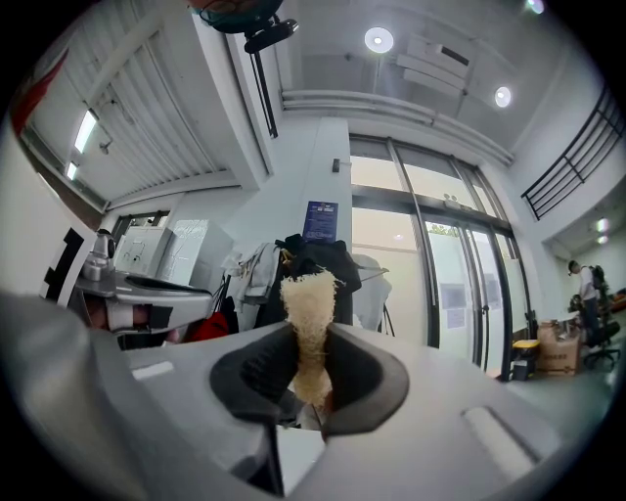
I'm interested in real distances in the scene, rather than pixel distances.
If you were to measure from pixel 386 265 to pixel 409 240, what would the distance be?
0.51 metres

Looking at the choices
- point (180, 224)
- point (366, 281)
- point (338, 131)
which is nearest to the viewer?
point (366, 281)

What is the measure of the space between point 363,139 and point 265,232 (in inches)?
119.42

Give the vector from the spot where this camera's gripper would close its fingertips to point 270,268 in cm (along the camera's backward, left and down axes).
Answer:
(-76.9, 26.3, 6.1)

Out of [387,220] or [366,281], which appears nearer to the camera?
[366,281]

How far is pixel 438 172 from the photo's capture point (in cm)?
223.4

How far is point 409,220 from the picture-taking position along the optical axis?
1825 millimetres

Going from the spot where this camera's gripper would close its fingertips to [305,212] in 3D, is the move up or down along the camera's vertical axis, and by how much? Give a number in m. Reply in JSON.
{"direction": "up", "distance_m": 0.423}

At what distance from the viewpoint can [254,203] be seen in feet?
5.04

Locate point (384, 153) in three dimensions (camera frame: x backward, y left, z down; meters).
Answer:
(-2.484, -1.420, -1.957)

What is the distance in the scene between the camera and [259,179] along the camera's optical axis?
1.58 metres

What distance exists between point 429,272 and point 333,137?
95.09 inches

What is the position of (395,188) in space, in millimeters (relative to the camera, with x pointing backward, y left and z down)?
(-2041, -1276, -971)

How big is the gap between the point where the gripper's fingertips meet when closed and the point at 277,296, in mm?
697

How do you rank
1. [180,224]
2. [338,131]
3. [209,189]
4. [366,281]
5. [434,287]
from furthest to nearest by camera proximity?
[338,131] > [209,189] > [434,287] > [180,224] > [366,281]

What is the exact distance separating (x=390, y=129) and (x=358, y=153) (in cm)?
111.0

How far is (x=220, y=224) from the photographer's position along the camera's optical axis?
4.741 ft

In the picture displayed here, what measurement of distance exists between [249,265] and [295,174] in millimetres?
1317

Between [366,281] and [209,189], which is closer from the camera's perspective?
[366,281]

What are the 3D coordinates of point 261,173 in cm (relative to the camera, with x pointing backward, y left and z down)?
(-160.4, 63.8, -92.3)

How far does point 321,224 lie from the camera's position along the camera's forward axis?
136.0 cm

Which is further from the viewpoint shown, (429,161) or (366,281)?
(429,161)

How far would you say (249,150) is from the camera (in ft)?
4.17

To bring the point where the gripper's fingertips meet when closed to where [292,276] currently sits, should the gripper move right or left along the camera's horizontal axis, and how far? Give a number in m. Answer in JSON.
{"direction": "left", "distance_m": 0.103}

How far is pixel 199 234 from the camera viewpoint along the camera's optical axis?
3.180ft

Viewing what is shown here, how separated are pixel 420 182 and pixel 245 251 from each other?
280.4cm

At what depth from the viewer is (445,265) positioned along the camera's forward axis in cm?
151.7
